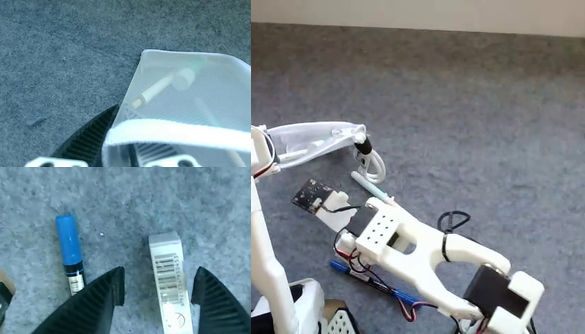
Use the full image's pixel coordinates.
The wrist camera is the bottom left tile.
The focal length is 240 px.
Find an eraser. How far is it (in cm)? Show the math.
Location: (171, 291)
Edges: (157, 291), (186, 286)
Apparent size = √((186 − 157)² + (291 − 286)²) = 29 px
Real size ≈ 1.5 cm
Distance = focal length × real size ÷ apparent size = 240 × 1.5 ÷ 29 = 12.4 cm
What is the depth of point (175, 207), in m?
0.127
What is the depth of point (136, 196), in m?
0.126
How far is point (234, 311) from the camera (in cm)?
9.2
